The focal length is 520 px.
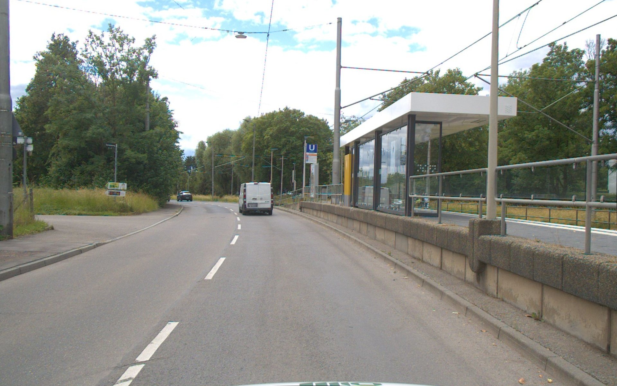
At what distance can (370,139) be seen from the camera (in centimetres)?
1825

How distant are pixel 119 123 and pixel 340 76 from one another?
65.2ft

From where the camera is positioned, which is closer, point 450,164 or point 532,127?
point 532,127

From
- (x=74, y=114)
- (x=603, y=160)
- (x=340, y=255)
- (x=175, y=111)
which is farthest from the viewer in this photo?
(x=175, y=111)

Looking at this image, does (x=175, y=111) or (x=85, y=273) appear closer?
(x=85, y=273)

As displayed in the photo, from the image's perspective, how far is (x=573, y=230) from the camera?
8.16 metres

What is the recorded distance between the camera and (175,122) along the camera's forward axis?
159ft

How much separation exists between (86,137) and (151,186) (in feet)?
17.9

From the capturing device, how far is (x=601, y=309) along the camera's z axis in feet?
15.3

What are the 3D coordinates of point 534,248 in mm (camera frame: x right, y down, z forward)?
(2473, 620, 5804)

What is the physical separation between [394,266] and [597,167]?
6121 mm

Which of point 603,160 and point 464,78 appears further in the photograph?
point 464,78

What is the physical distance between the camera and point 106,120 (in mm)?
41598

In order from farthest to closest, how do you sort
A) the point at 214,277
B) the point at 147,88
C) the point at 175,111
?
the point at 175,111, the point at 147,88, the point at 214,277

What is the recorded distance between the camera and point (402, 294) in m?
7.78

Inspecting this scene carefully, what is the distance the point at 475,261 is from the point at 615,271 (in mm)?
3183

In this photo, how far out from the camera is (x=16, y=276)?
368 inches

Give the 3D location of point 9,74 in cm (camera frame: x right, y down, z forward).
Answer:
(-810, -292, 1382)

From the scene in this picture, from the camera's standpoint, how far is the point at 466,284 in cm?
784

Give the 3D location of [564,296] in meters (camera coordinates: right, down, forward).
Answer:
(2.57, 1.04, 5.31)

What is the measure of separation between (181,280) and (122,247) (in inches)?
230

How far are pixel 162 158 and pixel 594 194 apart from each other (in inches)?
1436

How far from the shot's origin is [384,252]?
12.1 metres
